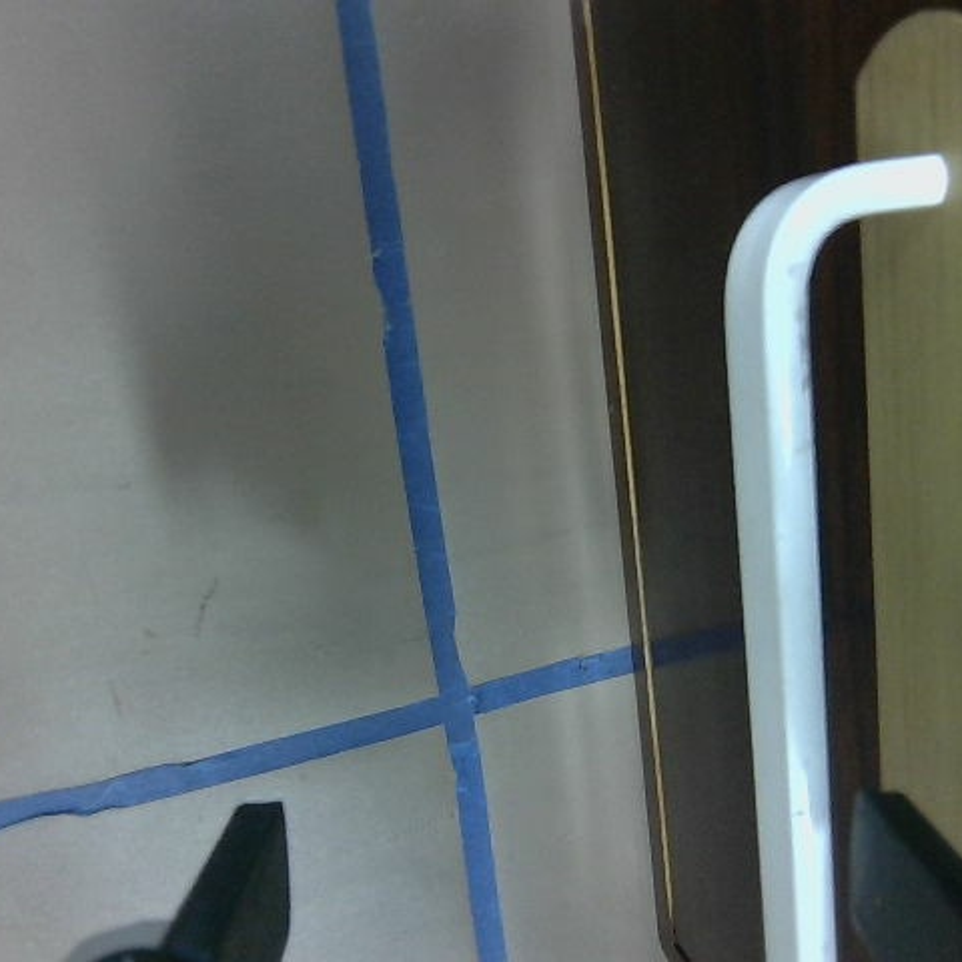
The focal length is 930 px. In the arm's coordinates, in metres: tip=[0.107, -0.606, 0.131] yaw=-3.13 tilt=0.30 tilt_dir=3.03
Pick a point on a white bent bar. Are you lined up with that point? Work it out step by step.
White bent bar: pixel (770, 600)
Going straight down, the gripper lands at: (403, 602)
Error right in the picture ≈ 0.031 m
Error up in the picture ≈ 0.039 m
Picture right, in the arm's axes = (cos(yaw), sin(yaw)) = (cos(-3.13), sin(-3.13)) = (-1.000, -0.012)
Picture up, in the arm's axes = (-sin(yaw), cos(yaw)) = (0.012, -1.000)
Move = error right × picture right + error up × picture up = 0.031 × (-1.000, -0.012) + 0.039 × (0.012, -1.000) = (-0.031, -0.039) m
New position = tip + move = (0.107, -0.606) + (-0.031, -0.039) = (0.076, -0.645) m
Length of the move = √((-0.031)² + (-0.039)²) = 0.050 m
Lined up (within 0.02 m)? 0.050 ≥ 0.02, so no
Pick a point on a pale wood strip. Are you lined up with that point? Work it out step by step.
Pale wood strip: pixel (928, 399)
Going straight down, the gripper lands at: (403, 602)
Error right in the picture ≈ 0.059 m
Error up in the picture ≈ 0.070 m
Picture right, in the arm's axes = (cos(yaw), sin(yaw)) = (cos(-3.13), sin(-3.13)) = (-1.000, -0.012)
Picture up, in the arm's axes = (-sin(yaw), cos(yaw)) = (0.012, -1.000)
Move = error right × picture right + error up × picture up = 0.059 × (-1.000, -0.012) + 0.070 × (0.012, -1.000) = (-0.058, -0.071) m
New position = tip + move = (0.107, -0.606) + (-0.058, -0.071) = (0.049, -0.677) m
Length of the move = √((-0.058)² + (-0.071)²) = 0.092 m
Lined up (within 0.02 m)? 0.092 ≥ 0.02, so no
